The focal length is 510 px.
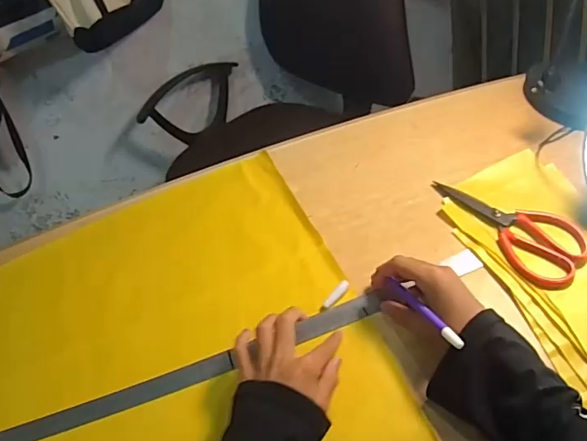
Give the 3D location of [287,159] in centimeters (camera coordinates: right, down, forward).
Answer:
(-0.7, -8.8, 73.1)

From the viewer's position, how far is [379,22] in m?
1.056

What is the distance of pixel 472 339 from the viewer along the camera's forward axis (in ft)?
1.403

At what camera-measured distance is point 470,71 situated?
1.434 metres

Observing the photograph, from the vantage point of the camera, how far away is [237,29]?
1297mm

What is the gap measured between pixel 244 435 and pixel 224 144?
1056 millimetres

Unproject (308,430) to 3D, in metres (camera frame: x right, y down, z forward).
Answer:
(0.016, 0.177, 0.407)

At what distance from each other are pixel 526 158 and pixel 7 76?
118.2 cm

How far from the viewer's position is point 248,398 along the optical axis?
42.1 centimetres

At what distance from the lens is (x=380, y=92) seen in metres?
1.210

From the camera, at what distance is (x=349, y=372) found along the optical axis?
47.2 cm

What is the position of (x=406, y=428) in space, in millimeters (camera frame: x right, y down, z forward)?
(107, 182, 424)

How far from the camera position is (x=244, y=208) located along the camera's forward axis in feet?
2.204

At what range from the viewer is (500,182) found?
62.1 cm
